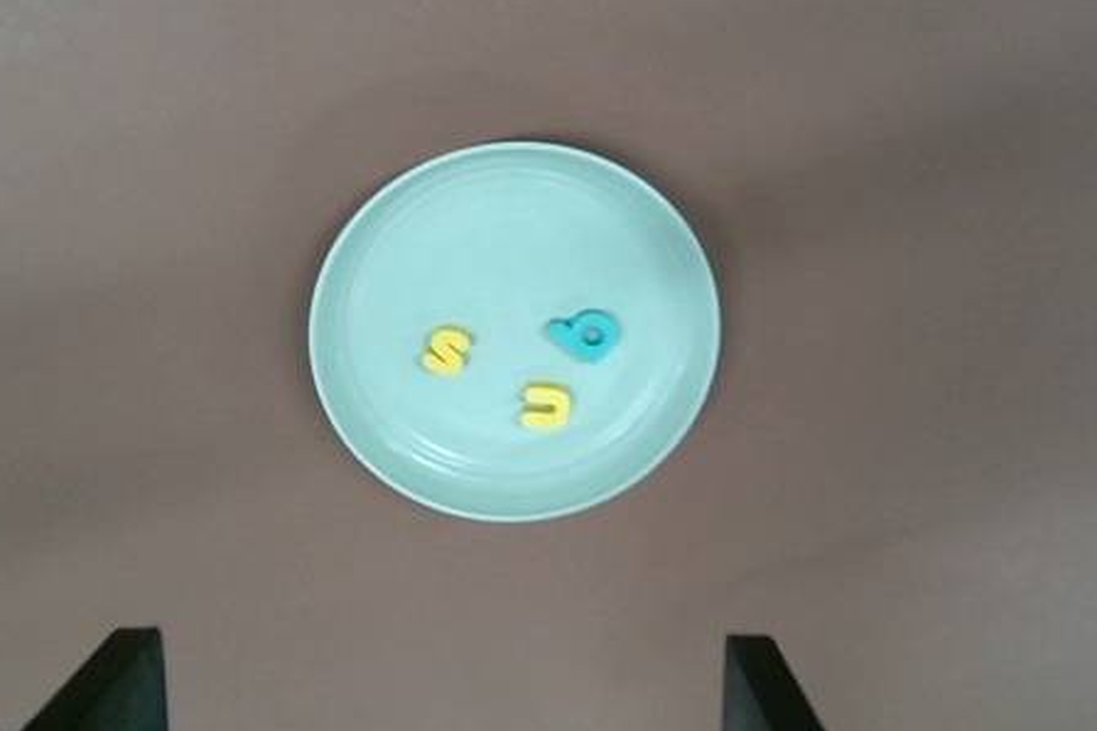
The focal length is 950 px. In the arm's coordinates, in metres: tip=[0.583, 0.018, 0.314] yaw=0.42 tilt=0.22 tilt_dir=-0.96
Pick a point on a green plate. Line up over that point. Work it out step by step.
Green plate: at (462, 224)
Going straight down, the gripper lands at: (459, 224)
Error right in the image: about 0.002 m
Error up in the image: about -0.001 m
Image right, in the arm's axes = (cos(yaw), sin(yaw)) = (cos(0.42), sin(0.42)) = (0.913, 0.408)
Image up, in the arm's axes = (-sin(yaw), cos(yaw)) = (-0.408, 0.913)
Move = error right * image right + error up * image up = 0.002 * (0.913, 0.408) + (-0.001) * (-0.408, 0.913) = (0.002, 0.000) m
Target = tip + move = (0.583, 0.018) + (0.002, 0.000) = (0.585, 0.018) m
Distance to move = sqrt(0.002^2 + 0.000^2) = 0.002 m
Lined up before moving (within 0.02 m)? 0.002 < 0.02, so yes
